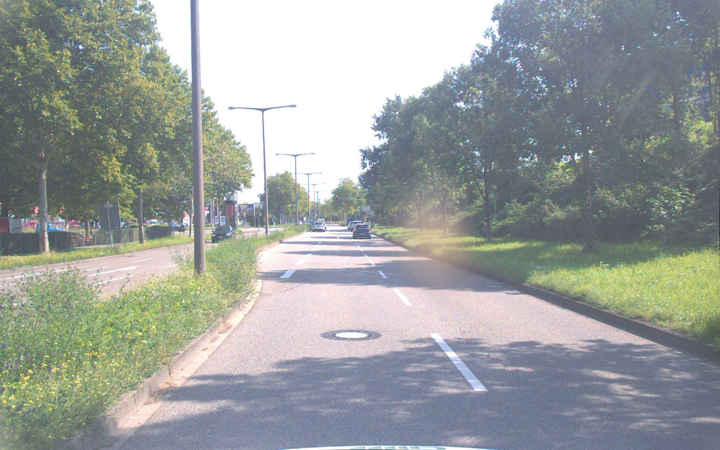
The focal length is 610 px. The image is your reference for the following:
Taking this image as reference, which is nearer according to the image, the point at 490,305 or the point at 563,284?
the point at 490,305

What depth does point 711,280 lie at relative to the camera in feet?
38.4

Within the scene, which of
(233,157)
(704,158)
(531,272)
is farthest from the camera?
(233,157)

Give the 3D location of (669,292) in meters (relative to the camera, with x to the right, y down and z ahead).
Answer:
(5.34, 1.19, 10.68)

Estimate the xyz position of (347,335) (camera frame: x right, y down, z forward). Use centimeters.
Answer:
(-25, 150, 836)

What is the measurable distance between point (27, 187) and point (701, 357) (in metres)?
44.8

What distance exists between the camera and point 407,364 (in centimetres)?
658

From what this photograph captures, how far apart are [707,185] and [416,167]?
2591 cm

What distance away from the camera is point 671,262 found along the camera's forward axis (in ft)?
51.0

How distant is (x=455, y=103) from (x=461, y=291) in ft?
80.6

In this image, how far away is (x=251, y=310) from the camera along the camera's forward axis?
10534 millimetres

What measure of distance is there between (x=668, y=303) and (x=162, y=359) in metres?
7.54

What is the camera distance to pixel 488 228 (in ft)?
118

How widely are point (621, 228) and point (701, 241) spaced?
5.92 meters

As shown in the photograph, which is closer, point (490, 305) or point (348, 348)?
point (348, 348)

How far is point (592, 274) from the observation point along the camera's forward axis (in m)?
13.0

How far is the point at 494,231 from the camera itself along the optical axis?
4027 cm

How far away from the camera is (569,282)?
40.4ft

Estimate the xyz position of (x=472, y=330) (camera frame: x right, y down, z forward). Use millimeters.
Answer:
(1554, 1522, 8838)

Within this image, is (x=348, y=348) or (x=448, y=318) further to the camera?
(x=448, y=318)

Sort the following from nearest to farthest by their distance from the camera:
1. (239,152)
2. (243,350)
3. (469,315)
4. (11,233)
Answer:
1. (243,350)
2. (469,315)
3. (11,233)
4. (239,152)

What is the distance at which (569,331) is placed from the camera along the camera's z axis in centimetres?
883

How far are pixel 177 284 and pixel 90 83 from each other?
78.7 feet
